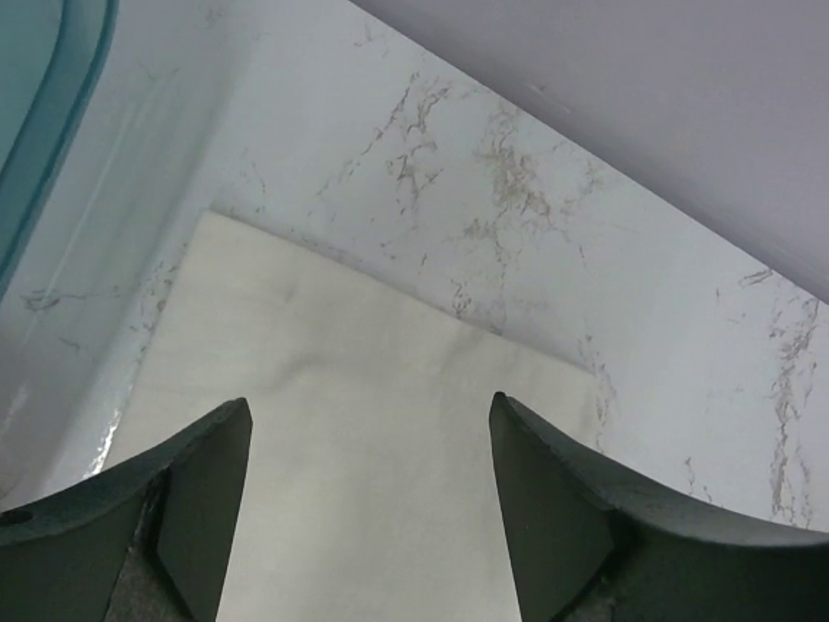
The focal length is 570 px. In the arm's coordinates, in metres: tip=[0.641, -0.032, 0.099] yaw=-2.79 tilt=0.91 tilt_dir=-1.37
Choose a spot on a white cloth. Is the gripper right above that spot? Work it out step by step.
White cloth: at (371, 570)
Spot straight below the gripper: (331, 393)
Error right in the picture: about 0.017 m
Error up in the picture: about -0.073 m
Picture right, in the arm's axes = (cos(yaw), sin(yaw)) = (cos(-2.79), sin(-2.79)) = (-0.939, -0.344)
Picture up, in the arm's axes = (-sin(yaw), cos(yaw)) = (0.344, -0.939)
Move = error right * picture right + error up * picture up = 0.017 * (-0.939, -0.344) + (-0.073) * (0.344, -0.939) = (-0.041, 0.063) m
New position = tip + move = (0.641, -0.032) + (-0.041, 0.063) = (0.600, 0.031) m
Length of the move = sqrt((-0.041)^2 + 0.063^2) = 0.075 m
Lined up (within 0.02 m)? 0.075 >= 0.02, so no
